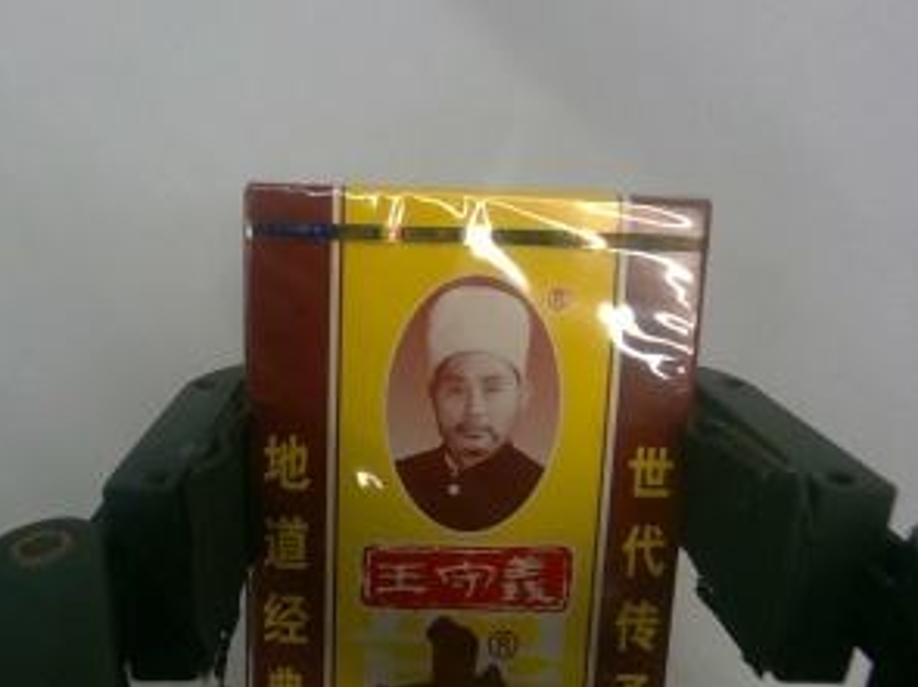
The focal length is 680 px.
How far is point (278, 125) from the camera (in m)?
0.147
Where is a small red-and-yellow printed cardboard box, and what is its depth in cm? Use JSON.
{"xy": [471, 318], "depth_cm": 8.6}
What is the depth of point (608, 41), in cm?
14.7
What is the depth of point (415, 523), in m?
0.089
